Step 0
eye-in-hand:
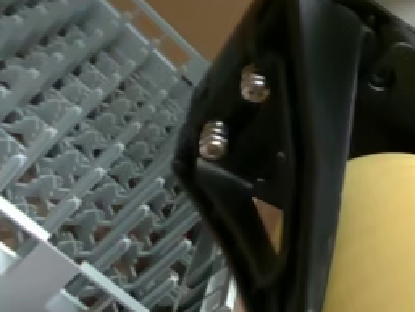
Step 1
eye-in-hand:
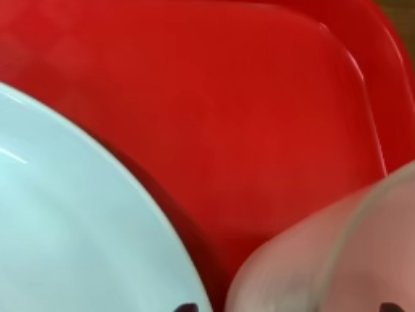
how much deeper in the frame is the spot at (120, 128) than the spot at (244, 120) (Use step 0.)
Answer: ~535mm.
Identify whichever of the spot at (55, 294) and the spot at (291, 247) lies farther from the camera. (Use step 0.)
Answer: The spot at (55, 294).
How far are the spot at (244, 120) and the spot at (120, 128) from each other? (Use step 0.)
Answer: ~547mm.
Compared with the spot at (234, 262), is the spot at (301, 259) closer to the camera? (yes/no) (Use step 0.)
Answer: Yes.
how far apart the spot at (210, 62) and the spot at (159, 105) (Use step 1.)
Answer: ~26mm.
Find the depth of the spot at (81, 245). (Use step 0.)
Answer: ~517mm.
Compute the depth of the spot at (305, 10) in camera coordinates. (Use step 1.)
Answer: ~202mm.
